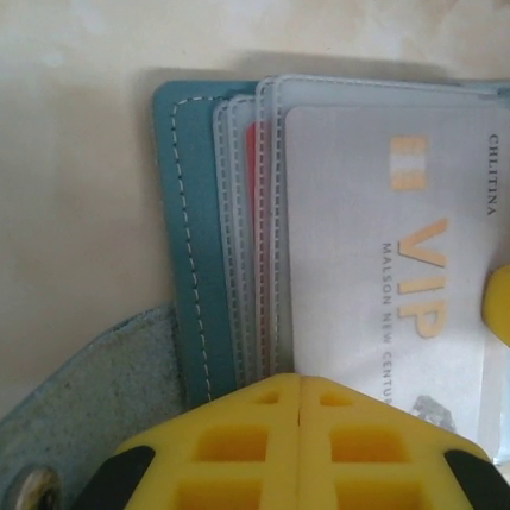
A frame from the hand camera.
From the end effector fingertips to the VIP card seen at (398, 272) it is 33 millimetres.
Aligning the TCP with the card holder seen at (190, 237) requires a shift to the left.
Projected onto the approach axis, the distance from the fingertips to the card holder seen at (190, 237) comes to 6 millimetres.
